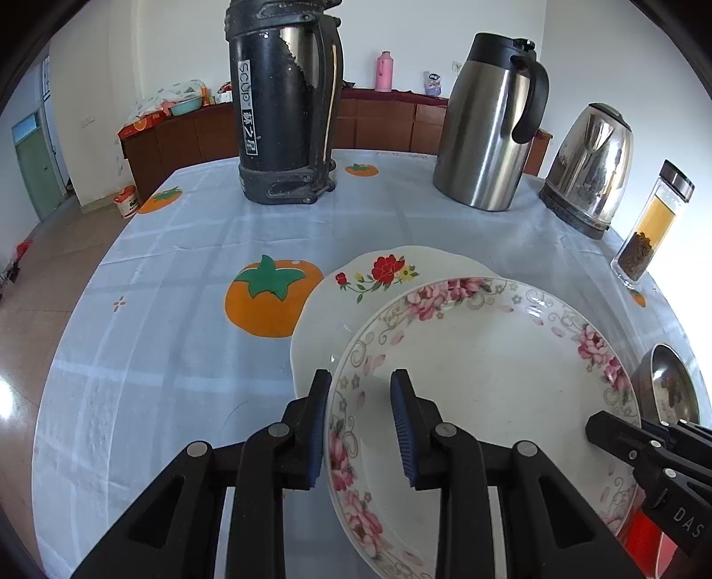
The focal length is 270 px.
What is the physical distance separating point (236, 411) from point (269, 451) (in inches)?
4.35

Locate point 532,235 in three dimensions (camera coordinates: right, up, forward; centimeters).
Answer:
(24.1, 9.8, 31.5)

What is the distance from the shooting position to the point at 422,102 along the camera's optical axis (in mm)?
1518

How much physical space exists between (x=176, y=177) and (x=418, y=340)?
538 mm

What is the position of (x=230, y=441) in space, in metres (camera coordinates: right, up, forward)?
(-0.081, -0.085, 0.144)

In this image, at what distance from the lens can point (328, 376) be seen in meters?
0.11

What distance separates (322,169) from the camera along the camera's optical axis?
0.977 ft

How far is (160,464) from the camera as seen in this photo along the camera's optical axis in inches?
4.88

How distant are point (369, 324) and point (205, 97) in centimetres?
254.0

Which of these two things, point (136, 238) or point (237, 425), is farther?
point (136, 238)

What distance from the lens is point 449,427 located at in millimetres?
77

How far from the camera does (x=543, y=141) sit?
1.59 metres

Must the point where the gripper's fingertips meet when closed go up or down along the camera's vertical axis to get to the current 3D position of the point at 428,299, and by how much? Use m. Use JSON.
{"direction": "up", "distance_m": 0.039}

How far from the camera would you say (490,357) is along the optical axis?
0.481 feet

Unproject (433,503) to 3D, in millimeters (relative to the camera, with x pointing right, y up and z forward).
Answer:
(34, -89, 98)

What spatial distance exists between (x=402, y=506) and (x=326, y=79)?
338 mm

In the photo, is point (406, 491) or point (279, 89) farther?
point (279, 89)

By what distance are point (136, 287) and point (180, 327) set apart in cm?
9.8

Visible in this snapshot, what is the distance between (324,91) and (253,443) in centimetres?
29.9

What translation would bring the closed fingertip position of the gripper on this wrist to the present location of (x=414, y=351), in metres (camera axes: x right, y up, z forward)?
(0.030, 0.011, 0.013)

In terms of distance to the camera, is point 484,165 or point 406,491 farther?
point 484,165

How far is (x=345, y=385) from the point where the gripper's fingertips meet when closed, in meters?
0.02

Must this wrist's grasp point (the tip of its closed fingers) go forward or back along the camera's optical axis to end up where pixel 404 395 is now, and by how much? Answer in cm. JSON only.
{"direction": "back", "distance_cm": 3.3}

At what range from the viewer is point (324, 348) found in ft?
0.52

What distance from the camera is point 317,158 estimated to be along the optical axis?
0.28 meters

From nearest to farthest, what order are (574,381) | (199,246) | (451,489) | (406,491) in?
(451,489)
(406,491)
(574,381)
(199,246)

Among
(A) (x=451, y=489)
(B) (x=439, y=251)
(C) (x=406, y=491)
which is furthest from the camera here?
(B) (x=439, y=251)
